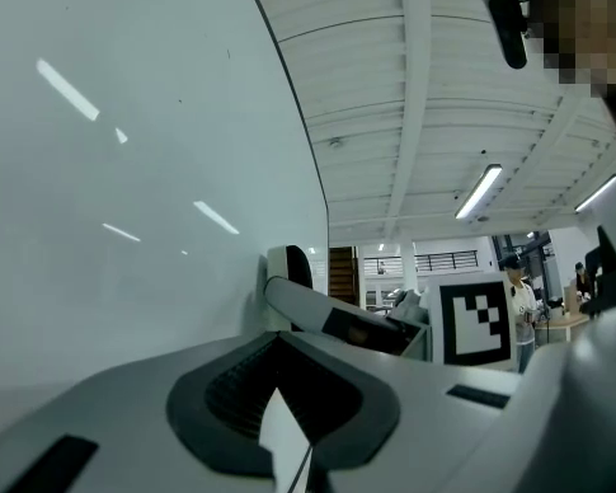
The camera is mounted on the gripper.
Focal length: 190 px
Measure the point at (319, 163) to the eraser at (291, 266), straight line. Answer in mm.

2188 mm

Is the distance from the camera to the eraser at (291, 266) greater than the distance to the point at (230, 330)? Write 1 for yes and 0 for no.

1

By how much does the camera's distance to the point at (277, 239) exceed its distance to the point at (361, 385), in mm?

183 mm

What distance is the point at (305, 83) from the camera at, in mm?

1244 mm

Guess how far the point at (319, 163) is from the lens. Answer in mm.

2135 mm

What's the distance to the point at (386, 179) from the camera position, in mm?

2396 mm

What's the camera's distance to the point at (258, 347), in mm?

85 mm

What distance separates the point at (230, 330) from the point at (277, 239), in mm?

133 mm

